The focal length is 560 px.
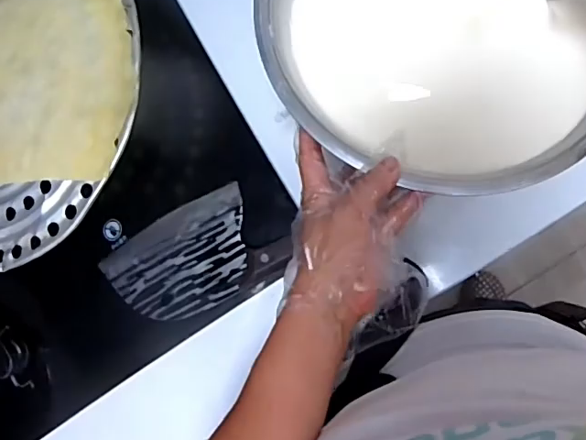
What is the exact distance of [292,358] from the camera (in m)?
0.320

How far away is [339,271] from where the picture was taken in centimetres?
33.5

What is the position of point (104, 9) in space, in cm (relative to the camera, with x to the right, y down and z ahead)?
(-16.4, -17.7, 43.4)

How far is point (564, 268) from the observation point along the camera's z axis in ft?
3.891

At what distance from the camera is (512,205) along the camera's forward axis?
0.472 m

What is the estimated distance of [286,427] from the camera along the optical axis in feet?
0.996

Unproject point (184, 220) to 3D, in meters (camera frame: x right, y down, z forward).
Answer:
(-0.099, -0.001, 0.510)

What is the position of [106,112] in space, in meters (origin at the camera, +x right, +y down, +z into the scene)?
(-0.150, -0.086, 0.426)

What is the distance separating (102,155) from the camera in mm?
425

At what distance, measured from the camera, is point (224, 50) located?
524mm

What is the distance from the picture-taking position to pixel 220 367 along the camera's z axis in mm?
493

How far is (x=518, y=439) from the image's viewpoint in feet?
0.674
